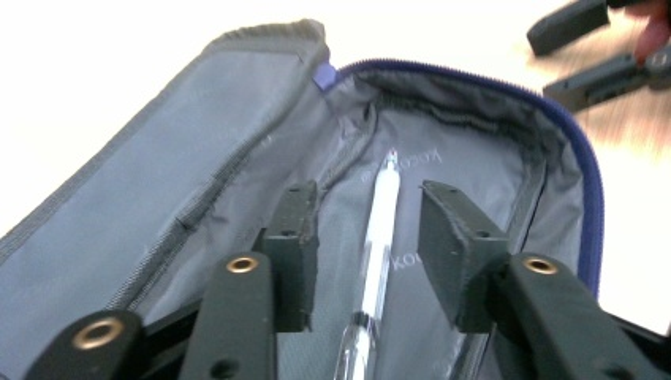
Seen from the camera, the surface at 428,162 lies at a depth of one hundred seventy-seven millimetres.
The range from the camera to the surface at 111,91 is two hundred twenty-four millimetres.
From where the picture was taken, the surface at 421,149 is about one hundred eighty-one millimetres away.
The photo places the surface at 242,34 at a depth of two hundred eleven millimetres.
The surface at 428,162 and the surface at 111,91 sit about two hundred six millimetres from each other.
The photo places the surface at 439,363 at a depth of one hundred thirty-two millimetres.
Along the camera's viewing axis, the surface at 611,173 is one hundred eighty-two millimetres out.
